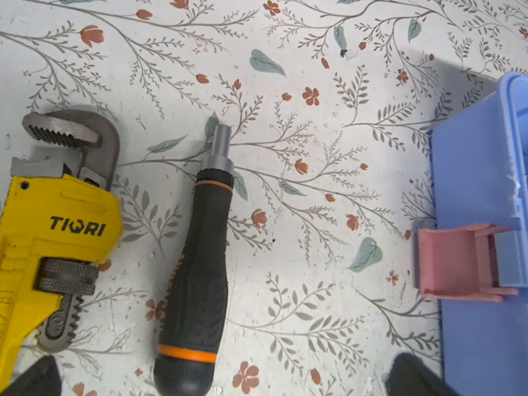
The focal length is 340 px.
[request] For someone behind the camera facing the same way, is the pink latch on their left-hand side?
[reply] No
[request] If the camera wanted to lean toward the pink latch, which way would it lean, left or right?
[reply] Right
